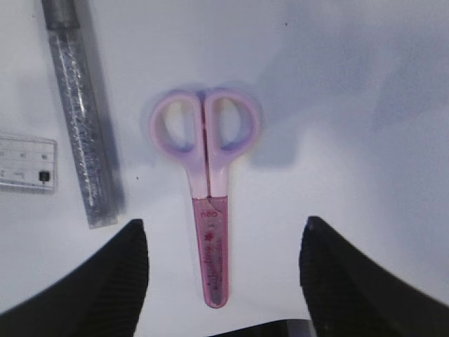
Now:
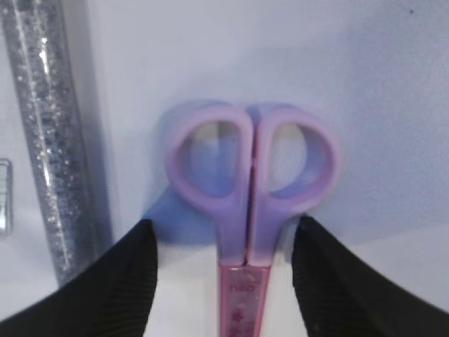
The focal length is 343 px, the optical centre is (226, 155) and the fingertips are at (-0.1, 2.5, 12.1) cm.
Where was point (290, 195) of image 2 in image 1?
[232, 148]
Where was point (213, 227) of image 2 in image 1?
[185, 173]
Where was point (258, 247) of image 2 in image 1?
[216, 184]
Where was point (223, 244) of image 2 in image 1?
[192, 184]
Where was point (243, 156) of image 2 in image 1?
[197, 122]
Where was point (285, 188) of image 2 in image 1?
[230, 143]
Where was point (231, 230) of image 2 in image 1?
[196, 172]
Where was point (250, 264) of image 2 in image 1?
[212, 196]
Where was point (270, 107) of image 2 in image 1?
[211, 89]
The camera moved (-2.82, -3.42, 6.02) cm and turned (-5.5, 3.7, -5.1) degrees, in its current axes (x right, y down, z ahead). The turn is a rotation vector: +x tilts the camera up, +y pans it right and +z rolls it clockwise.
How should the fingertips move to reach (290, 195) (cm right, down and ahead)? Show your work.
In image 1: (232, 148)
Lens distortion: small
Without the rotation = (232, 148) rotated by (5.5, -3.7, 5.1) degrees = (212, 114)
Parallax in y = 114 - 195 = -81 px
Pixels from centre = 114 - 155 = -41 px
Depth = (focal length * move down - pixels from centre * move ahead) / parallax = (343 * (-3.42) - (-41) * 6.02) / (-81) = (-1173.06 - (-246.82)) / (-81) = -926.24 / (-81) = 11.4 cm
Right of the camera = (x - centre x) * depth / focal length = (290 - 226) * 11.4 / 343 = 2.1 cm
Down from the camera = (y - centre y) * depth / focal length = (195 - 155) * 11.4 / 343 = 1.3 cm
From the fingertips = (right, down, depth) - fingertips = (2.1, 1.3, 11.4) - (-0.1, 2.5, 12.1) = (2.2, -1.2, -0.7) cm
Would the fingertips close on that exact spot? maybe
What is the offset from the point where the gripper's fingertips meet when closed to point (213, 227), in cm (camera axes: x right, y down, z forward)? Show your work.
In image 1: (185, 173)
Lens distortion: small
Without the rotation = (185, 173) rotated by (5.5, -3.7, 5.1) degrees = (162, 135)
Parallax in y = 135 - 227 = -92 px
Pixels from centre = 135 - 155 = -20 px
Depth = (focal length * move down - pixels from centre * move ahead) / parallax = (343 * (-3.42) - (-20) * 6.02) / (-92) = (-1173.06 - (-120.4)) / (-92) = -1052.66 / (-92) = 11.4 cm
Right of the camera = (x - centre x) * depth / focal length = (213 - 226) * 11.4 / 343 = -0.4 cm
Down from the camera = (y - centre y) * depth / focal length = (227 - 155) * 11.4 / 343 = 2.4 cm
From the fingertips = (right, down, depth) - fingertips = (-0.4, 2.4, 11.4) - (-0.1, 2.5, 12.1) = (-0.3, -0.1, -0.7) cm
Would the fingertips close on that exact spot? yes
